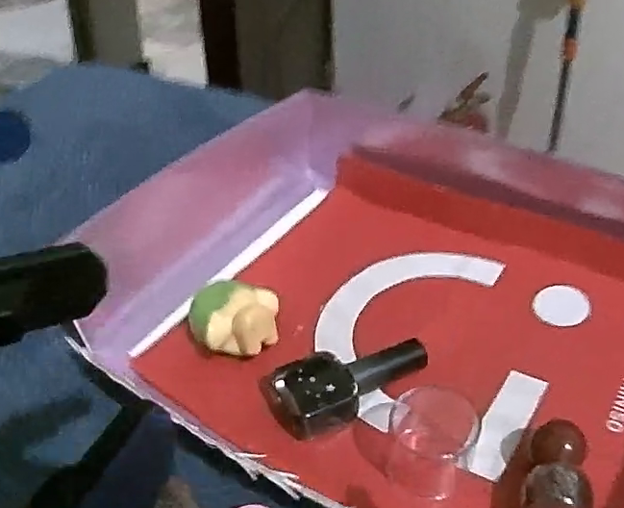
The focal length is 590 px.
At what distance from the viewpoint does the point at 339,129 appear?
40.7 centimetres

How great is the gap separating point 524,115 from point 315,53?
56.6cm

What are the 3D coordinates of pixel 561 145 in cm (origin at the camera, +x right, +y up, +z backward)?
(61.9, 27.1, -136.0)

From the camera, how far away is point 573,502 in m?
0.198

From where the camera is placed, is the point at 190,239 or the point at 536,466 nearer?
the point at 536,466

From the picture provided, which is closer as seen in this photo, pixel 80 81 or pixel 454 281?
pixel 454 281

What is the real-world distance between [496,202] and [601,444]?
168 mm

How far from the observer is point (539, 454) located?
0.738 ft

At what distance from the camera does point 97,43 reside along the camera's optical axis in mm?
2338

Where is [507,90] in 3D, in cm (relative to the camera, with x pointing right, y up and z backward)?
(48.0, 40.9, -137.5)

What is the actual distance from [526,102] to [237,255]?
1.198m

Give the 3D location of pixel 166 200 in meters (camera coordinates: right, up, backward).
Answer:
(-0.086, 0.031, -0.340)

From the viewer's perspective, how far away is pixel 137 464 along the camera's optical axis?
100 mm

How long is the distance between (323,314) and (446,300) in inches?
2.79

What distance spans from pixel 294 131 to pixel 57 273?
1.004ft

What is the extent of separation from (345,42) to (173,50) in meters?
1.563

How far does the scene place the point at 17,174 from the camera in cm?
48.5

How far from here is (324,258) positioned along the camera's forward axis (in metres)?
0.370

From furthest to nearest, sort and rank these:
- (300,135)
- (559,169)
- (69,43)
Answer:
(69,43)
(300,135)
(559,169)

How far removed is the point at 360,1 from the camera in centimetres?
149.5

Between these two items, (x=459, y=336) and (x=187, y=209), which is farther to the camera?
(x=187, y=209)

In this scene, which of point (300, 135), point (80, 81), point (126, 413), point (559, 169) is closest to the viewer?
point (126, 413)

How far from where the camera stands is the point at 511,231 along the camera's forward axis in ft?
1.154
